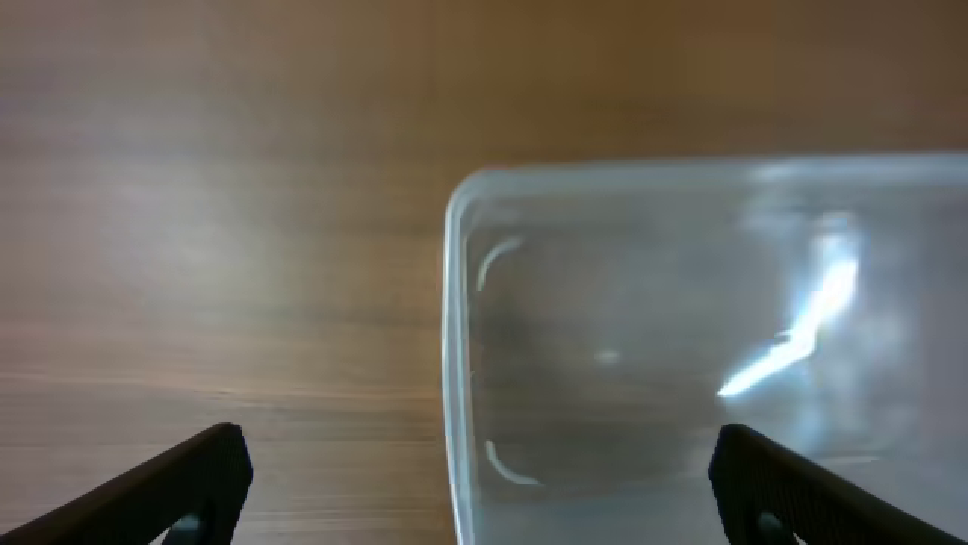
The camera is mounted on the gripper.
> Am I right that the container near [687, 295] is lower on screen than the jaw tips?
no
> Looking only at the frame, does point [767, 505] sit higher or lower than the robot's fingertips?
lower
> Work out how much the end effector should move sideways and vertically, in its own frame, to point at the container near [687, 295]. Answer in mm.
right 117, then down 64
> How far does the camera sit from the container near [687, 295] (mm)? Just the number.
284
